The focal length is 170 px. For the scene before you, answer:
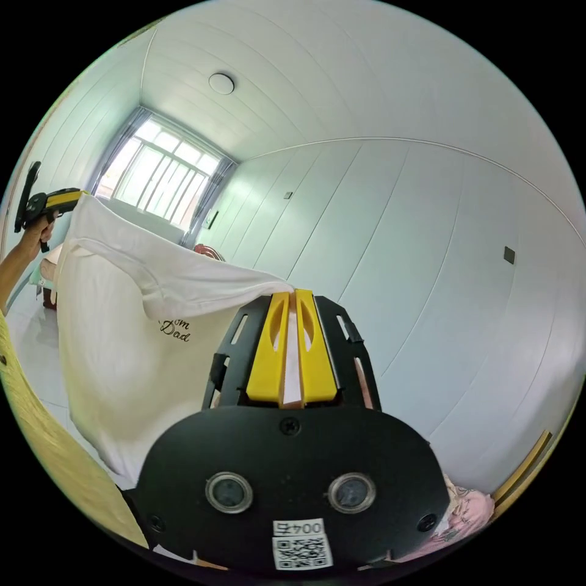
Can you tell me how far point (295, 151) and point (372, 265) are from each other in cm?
244.2

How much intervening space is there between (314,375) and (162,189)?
463.0cm

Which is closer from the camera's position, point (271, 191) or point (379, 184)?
point (379, 184)

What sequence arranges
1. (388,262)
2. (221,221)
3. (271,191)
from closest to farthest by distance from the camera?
(388,262), (271,191), (221,221)

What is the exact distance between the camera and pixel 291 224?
6.561 feet

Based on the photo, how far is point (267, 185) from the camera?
2.482 m

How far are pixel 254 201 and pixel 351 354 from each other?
3068 millimetres

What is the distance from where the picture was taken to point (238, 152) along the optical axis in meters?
3.053

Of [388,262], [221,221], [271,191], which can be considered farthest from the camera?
[221,221]

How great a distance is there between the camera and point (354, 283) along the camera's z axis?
4.753 feet

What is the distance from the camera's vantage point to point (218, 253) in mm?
2910

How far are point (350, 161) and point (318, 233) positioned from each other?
1064 millimetres

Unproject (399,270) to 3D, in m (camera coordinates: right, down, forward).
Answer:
(0.881, -0.219, 1.220)

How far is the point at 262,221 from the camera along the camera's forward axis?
235.7 cm

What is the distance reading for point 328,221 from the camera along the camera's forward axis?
1.694m

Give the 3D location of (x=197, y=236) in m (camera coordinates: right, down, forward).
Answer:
(-2.301, -1.496, 3.668)

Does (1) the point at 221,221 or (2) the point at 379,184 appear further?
(1) the point at 221,221

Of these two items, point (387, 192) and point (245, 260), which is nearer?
point (387, 192)

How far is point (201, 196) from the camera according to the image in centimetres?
331.7

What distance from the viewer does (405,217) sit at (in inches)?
48.01

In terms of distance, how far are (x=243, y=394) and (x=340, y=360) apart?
44mm

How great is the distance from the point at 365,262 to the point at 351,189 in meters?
0.872

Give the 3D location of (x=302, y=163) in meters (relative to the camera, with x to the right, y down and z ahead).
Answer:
(0.167, -1.989, 2.089)
